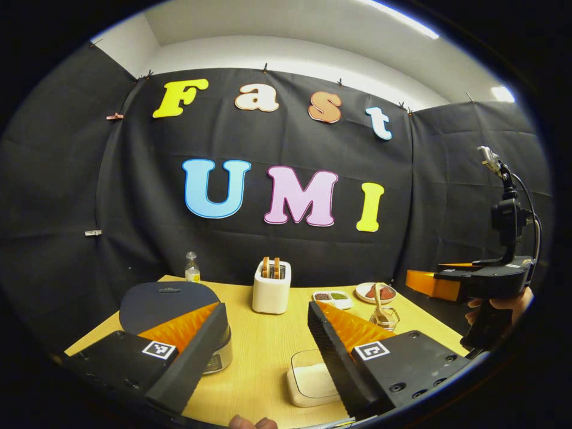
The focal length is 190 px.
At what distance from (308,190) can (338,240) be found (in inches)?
12.84

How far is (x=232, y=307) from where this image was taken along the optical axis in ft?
1.957

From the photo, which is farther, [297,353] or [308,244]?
[308,244]

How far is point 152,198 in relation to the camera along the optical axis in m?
0.752

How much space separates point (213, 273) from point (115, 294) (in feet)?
2.096

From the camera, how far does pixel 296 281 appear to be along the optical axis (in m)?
0.921

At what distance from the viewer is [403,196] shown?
0.946 m

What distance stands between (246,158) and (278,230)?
429mm

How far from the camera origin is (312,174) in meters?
0.930

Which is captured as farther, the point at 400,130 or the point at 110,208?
the point at 400,130

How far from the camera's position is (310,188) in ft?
3.046

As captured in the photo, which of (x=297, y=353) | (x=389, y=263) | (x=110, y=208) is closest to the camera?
(x=297, y=353)

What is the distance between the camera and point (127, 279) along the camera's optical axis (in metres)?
0.713

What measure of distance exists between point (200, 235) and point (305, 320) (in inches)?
24.64

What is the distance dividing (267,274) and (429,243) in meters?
0.899

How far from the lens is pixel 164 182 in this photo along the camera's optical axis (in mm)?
788

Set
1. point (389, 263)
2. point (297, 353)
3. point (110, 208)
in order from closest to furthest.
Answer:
point (297, 353) < point (110, 208) < point (389, 263)

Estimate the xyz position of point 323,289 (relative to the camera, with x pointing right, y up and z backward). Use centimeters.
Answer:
(18.5, -40.2, -82.7)

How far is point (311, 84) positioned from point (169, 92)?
2.837ft

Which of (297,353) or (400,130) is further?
(400,130)

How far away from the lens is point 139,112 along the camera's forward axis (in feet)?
2.322

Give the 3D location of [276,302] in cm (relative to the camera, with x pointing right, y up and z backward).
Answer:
(-2.6, -33.9, -58.5)

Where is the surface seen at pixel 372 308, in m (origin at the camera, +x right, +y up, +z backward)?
(0.361, -0.427, -0.635)
